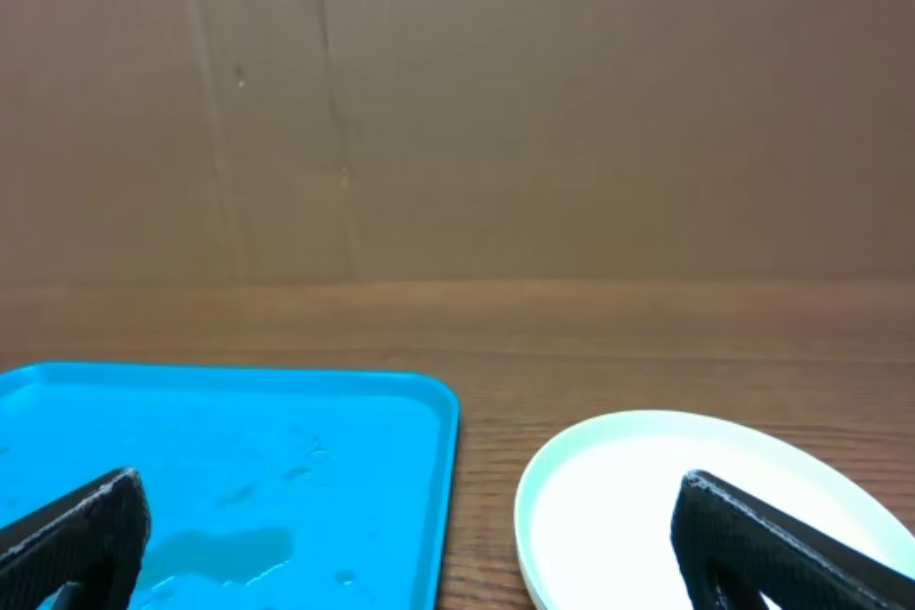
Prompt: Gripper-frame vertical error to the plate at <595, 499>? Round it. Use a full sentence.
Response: The up/down move of the end effector in its own frame that lines it up with the plate at <595, 499> is 6 in down.

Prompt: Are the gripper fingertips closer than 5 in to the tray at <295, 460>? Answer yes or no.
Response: no

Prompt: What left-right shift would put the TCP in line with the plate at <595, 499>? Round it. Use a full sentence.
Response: The left/right gap between the gripper fingers and the plate at <595, 499> measures 4 in right.

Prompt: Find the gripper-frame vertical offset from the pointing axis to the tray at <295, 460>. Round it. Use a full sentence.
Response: The TCP, moving up or down in gripper coordinates to center on the tray at <295, 460>, needs to go 7 in down.

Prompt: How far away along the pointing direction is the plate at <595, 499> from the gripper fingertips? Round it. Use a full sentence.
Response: To be level with the plate at <595, 499>, the gripper must still advance 6 in.

